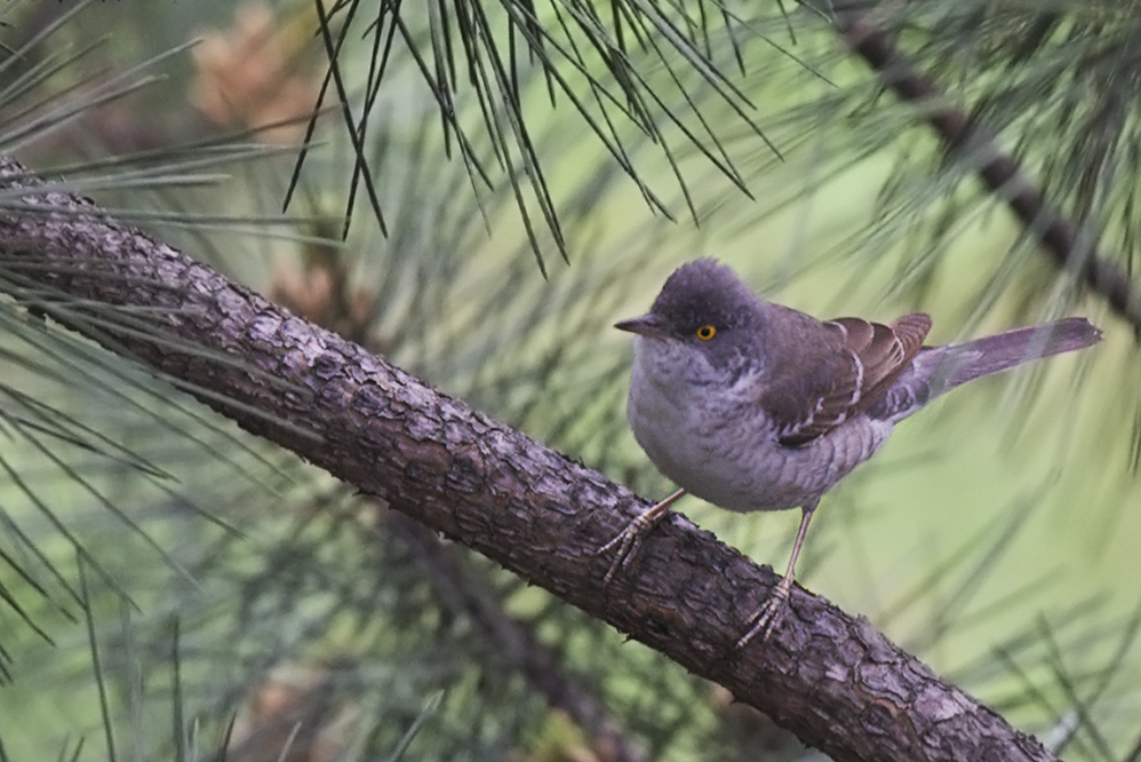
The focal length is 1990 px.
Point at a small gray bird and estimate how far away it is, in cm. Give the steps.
Location: (784, 397)
Endpoints: (633, 431), (1096, 328)
Span in the image = sqrt((1096 - 633)**2 + (431 - 328)**2) = 474 px
Physical span ~ 13.3 cm
Depth = focal length * physical span / span in the image = 1990 * 13.3 / 474 = 55.8 cm
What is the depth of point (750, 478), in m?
0.537
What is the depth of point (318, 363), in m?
0.440
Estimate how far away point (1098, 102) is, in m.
0.457
